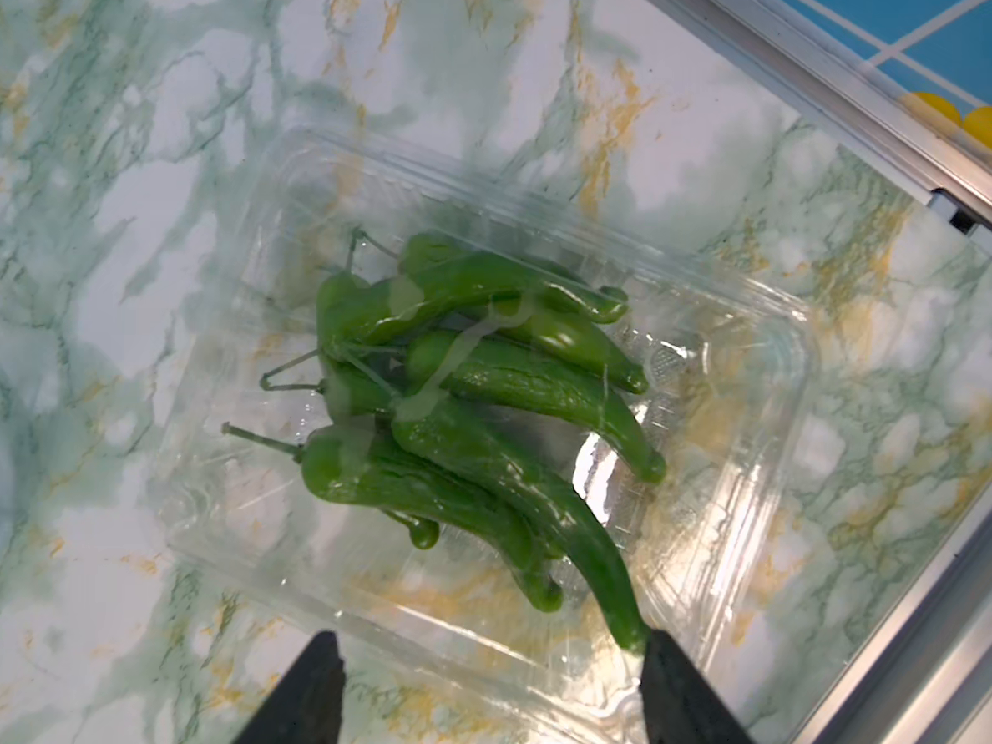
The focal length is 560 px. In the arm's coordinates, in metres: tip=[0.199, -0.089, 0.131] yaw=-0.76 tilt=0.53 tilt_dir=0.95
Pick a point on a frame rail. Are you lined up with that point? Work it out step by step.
Frame rail: at (770, 48)
Going straight down, the gripper lands at: (493, 535)
Error right in the image ~ 0.103 m
Error up in the image ~ 0.166 m
Image right, in the arm's axes = (cos(yaw), sin(yaw)) = (cos(-0.76), sin(-0.76)) = (0.725, -0.689)
Image up, in the arm's axes = (-sin(yaw), cos(yaw)) = (0.689, 0.725)
Move = error right * image right + error up * image up = 0.103 * (0.725, -0.689) + 0.166 * (0.689, 0.725) = (0.189, 0.049) m
Goal = tip + move = (0.199, -0.089) + (0.189, 0.049) = (0.388, -0.040) m
Distance to move = sqrt(0.189**2 + 0.049**2) = 0.195 m
Lined up (within 0.02 m)? 0.195 >= 0.02, so no
